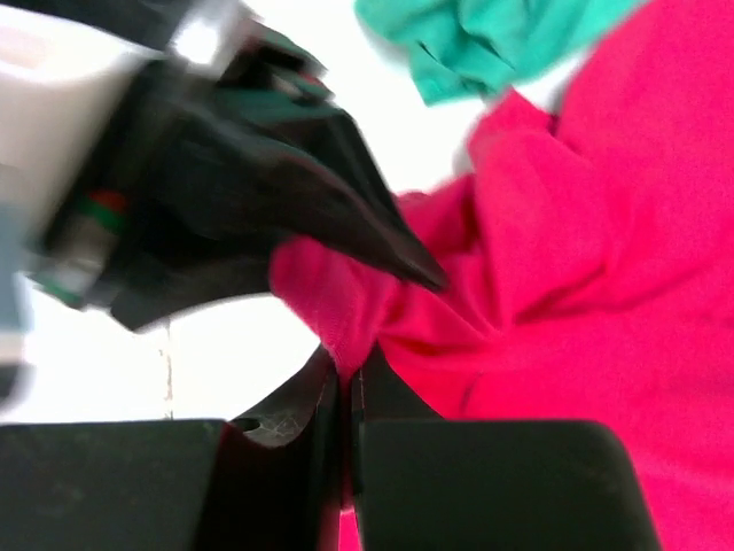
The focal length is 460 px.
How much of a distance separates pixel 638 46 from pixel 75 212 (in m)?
0.331

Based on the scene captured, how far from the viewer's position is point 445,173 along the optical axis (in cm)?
31.6

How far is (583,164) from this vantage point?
0.257m

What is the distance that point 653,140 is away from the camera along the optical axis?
0.268 metres

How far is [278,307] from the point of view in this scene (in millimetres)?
334

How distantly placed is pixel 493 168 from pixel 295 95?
150mm

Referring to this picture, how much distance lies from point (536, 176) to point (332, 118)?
142 mm

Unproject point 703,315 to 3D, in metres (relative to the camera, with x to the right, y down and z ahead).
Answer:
(0.187, 0.020, 0.251)

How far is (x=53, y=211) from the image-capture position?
9.2cm

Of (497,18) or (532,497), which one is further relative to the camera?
(497,18)

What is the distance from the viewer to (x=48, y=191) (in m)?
0.086

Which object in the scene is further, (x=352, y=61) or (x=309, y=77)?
(x=352, y=61)

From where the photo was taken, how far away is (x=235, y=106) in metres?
0.095

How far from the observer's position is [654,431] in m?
0.241

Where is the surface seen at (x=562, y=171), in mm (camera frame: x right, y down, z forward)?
(108, -60, 253)

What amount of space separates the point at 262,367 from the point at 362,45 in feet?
0.859

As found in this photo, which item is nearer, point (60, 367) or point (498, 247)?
point (498, 247)

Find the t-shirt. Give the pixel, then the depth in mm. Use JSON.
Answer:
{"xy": [596, 230], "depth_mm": 250}
